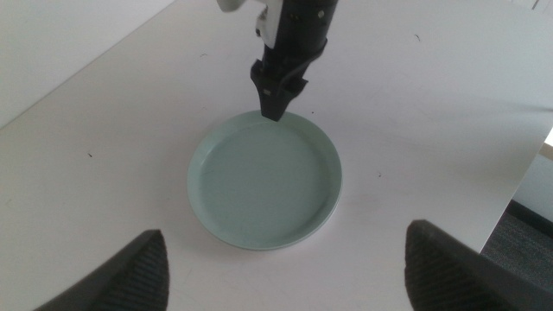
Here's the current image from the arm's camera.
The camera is 16.9 inches above the table.
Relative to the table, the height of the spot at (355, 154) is 0.0 inches.
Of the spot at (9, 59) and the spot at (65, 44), the spot at (65, 44) is lower.
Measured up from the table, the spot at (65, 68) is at 1.7 inches.
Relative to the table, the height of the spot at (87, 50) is 1.9 inches.
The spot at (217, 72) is 0.0 inches above the table.
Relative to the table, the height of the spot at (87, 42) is 2.4 inches.
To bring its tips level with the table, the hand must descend 12.4 inches.
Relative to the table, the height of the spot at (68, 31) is 3.6 inches.
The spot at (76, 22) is 3.8 inches above the table.
